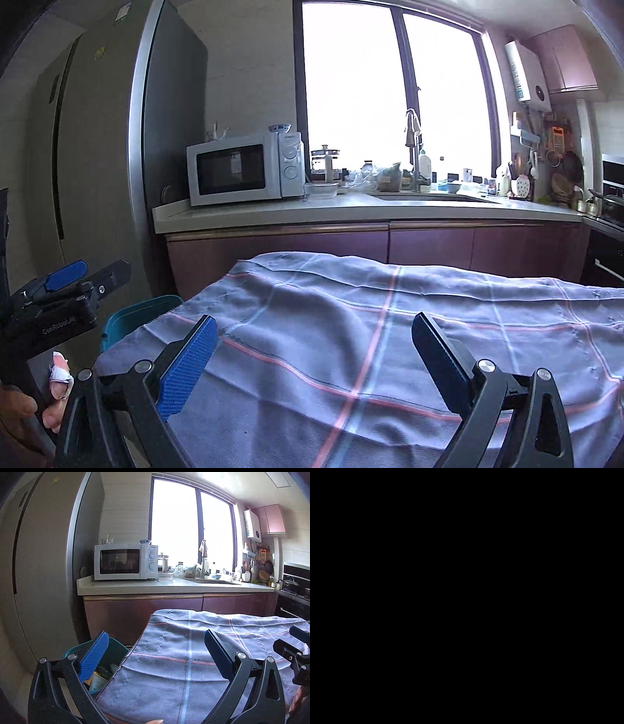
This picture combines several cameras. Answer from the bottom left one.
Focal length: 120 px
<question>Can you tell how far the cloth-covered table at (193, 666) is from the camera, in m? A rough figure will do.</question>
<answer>~0.21 meters.</answer>
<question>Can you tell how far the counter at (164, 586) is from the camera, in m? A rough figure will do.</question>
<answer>~0.66 meters.</answer>
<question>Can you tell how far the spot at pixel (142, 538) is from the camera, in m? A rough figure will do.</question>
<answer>~1.10 meters.</answer>
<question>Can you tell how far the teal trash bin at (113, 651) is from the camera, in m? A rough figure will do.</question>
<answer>~0.37 meters.</answer>
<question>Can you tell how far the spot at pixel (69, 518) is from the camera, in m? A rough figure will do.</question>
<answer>~0.36 meters.</answer>
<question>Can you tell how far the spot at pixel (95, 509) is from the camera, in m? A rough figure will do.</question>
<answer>~0.72 meters.</answer>
